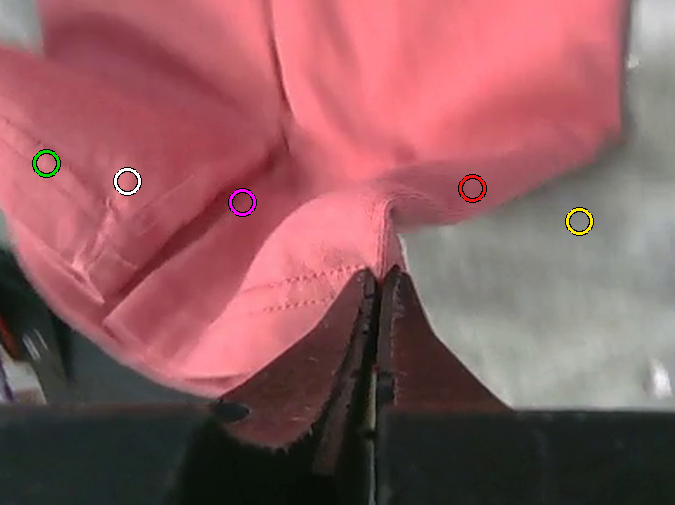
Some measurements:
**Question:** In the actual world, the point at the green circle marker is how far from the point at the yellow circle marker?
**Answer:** That's roughly 6.5 inches.

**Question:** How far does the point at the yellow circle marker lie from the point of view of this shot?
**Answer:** Roughly 7.6 inches from the viewpoint.

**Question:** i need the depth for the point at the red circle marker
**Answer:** Close to 6.6 inches.

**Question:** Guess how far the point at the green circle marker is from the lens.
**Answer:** Roughly 8.7 inches from the viewpoint.

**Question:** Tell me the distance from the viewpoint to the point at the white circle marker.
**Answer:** Around 8.8 inches.

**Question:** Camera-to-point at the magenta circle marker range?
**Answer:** Its depth is about 9.3 inches.

